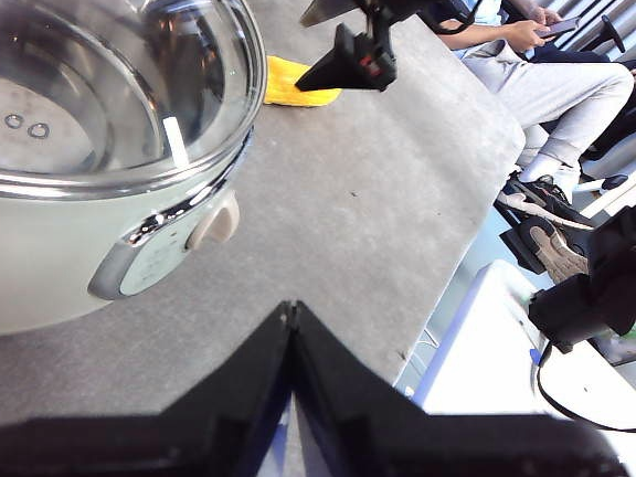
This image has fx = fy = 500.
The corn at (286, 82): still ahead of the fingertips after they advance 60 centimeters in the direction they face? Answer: no
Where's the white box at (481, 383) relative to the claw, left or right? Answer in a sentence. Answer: The white box at (481, 383) lies to the gripper's right.
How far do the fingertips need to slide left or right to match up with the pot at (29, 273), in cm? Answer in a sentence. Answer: The side-to-side move that centers the gripper on the pot at (29, 273) is 10 centimeters to the left.
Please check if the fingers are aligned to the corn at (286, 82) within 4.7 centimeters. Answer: yes
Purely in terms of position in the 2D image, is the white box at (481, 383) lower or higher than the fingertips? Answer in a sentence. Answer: The white box at (481, 383) is lower in the 2D image.
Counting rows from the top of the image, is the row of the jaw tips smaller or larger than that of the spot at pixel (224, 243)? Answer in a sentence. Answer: The row number is larger for the jaw tips.
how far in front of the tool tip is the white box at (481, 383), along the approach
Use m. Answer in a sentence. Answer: Along where the gripper points, the separation between its tips and the white box at (481, 383) is 0.24 meters.
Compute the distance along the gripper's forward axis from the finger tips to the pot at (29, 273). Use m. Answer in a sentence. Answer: The approach depth from the fingertips to the pot at (29, 273) is about 0.06 meters.
